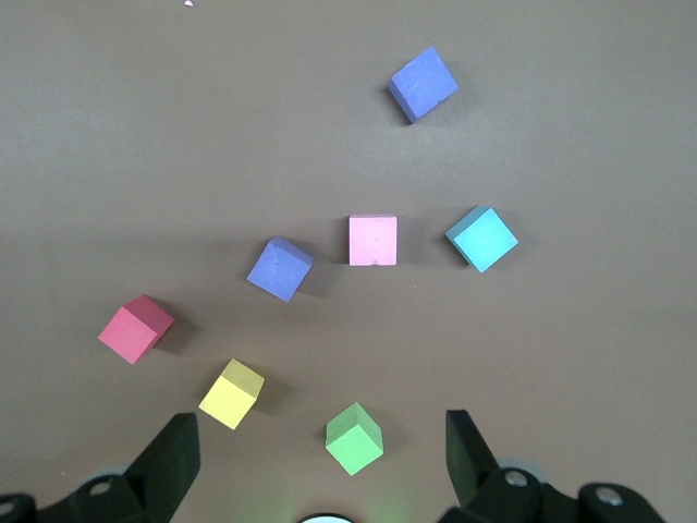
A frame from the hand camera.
Operator: Let's figure out how wide the yellow block located at x=233, y=392 is. Measure in cm. Leave out the unit.
Robot: 5.8
Operator: Does the green cube located at x=354, y=436 measure wider than 5.5 cm across?
Robot: Yep.
